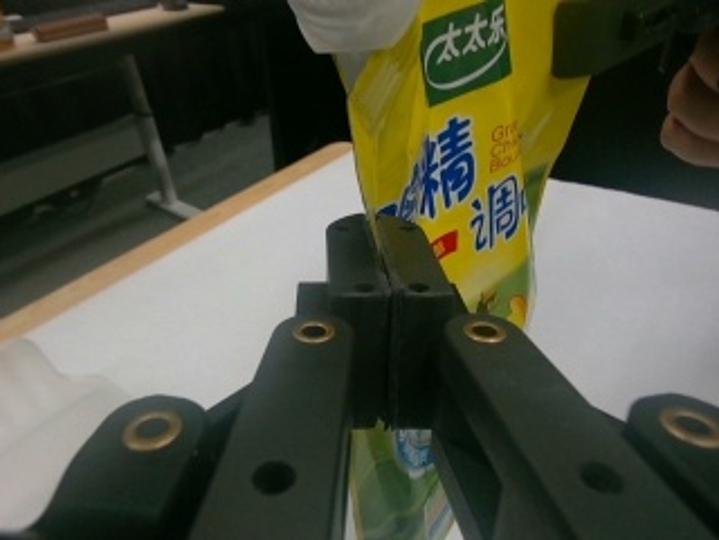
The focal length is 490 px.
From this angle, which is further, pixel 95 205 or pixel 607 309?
pixel 95 205

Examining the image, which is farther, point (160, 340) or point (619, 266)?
point (619, 266)

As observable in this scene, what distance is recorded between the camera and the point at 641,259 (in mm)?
445

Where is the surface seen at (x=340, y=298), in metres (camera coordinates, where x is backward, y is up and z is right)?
(-0.084, -0.005, -0.003)

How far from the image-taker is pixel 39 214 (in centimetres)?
201.0

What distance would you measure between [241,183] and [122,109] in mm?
608

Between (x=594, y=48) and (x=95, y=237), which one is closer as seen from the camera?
(x=594, y=48)

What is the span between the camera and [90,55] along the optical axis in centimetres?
107.8

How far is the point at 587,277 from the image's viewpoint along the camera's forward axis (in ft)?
1.394

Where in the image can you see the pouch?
[459,147]

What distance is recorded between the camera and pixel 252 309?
41.1 centimetres

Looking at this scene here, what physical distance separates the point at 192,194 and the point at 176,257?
67.93 inches

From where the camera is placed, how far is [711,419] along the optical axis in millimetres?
63

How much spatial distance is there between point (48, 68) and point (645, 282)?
117.5 cm

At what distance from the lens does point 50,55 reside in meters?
1.010

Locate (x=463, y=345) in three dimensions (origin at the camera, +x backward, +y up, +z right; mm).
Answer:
(-74, -11, 16)

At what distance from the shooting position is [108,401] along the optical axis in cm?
33.1

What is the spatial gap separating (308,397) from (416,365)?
28 millimetres
